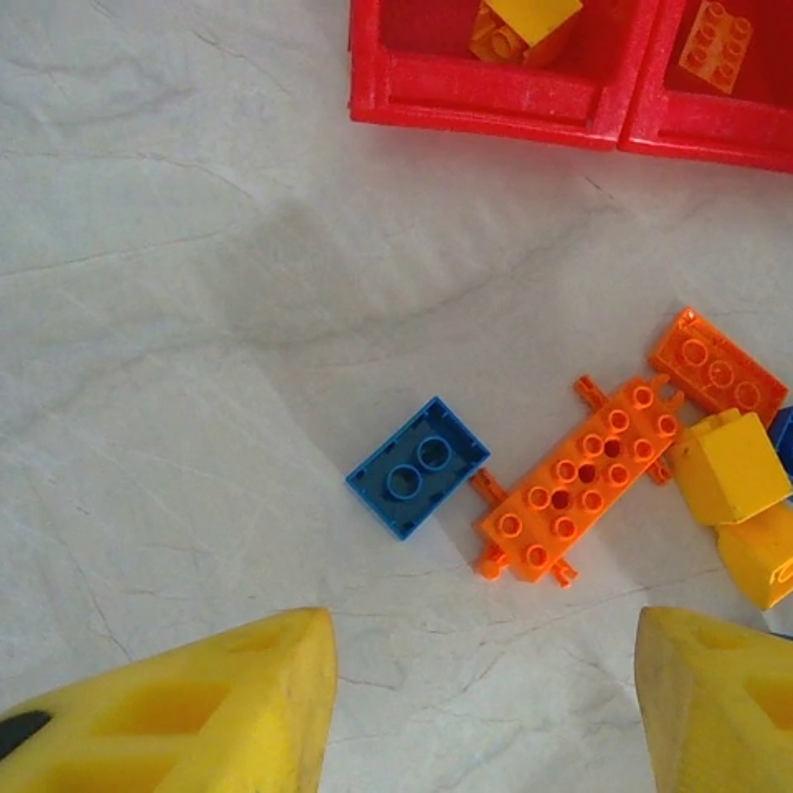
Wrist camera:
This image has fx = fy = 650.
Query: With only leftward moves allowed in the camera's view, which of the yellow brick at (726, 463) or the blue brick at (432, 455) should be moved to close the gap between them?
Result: The yellow brick.
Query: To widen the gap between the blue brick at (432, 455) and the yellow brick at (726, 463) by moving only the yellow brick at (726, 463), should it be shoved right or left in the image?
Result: Right.
